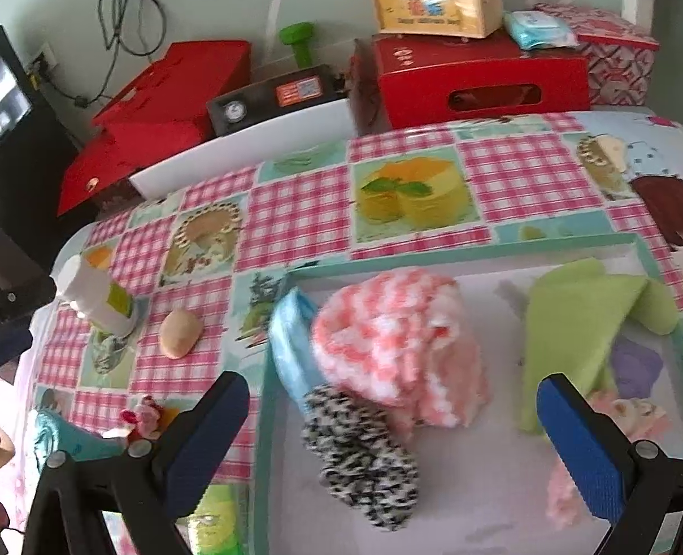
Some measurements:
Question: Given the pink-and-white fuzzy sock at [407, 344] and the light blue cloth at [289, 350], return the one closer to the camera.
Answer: the pink-and-white fuzzy sock

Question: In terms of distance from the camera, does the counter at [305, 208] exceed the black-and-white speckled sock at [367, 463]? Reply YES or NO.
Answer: YES

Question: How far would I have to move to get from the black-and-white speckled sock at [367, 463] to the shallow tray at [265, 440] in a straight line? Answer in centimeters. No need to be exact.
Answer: 7 centimeters

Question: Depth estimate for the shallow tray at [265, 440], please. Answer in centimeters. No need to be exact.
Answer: 21 centimeters

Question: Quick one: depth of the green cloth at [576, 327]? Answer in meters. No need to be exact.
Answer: 0.17 meters

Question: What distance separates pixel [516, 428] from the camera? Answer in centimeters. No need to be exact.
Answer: 18 centimeters

